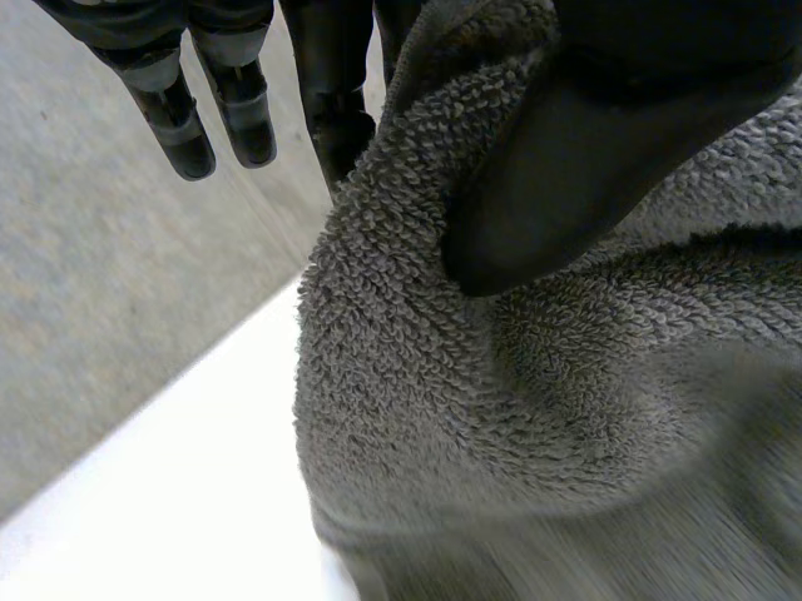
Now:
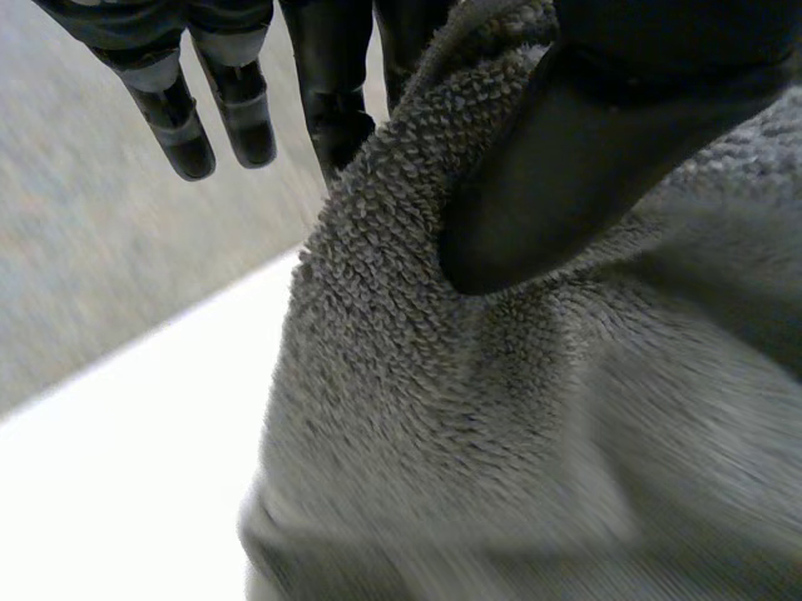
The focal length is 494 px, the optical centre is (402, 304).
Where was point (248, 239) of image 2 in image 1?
[240, 284]
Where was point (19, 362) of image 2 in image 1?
[39, 443]
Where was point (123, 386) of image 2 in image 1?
[144, 448]
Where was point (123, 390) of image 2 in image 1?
[145, 452]
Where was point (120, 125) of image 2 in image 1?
[99, 198]
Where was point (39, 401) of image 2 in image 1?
[65, 477]
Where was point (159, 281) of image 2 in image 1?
[161, 339]
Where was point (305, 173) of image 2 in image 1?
[283, 210]
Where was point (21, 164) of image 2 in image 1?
[10, 253]
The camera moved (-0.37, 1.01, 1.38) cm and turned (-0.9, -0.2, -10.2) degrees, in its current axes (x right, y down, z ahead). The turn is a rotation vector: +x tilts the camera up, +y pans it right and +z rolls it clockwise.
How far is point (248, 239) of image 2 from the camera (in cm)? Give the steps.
Same point in image 1: (240, 284)
Lens distortion: small
With the camera's turn undone = (240, 284) rotated by (0.9, 0.2, 10.2) degrees = (248, 248)
Disparity in y = 248 − 239 = 9 px, too small to triangulate
Depth ≈ 64.6 cm
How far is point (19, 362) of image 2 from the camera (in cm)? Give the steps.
Same point in image 1: (39, 443)
Lens distortion: small
With the camera's turn undone = (39, 443) rotated by (0.9, 0.2, 10.2) degrees = (25, 369)
Disparity in y = 369 − 362 = 7 px, too small to triangulate
Depth ≈ 54.9 cm
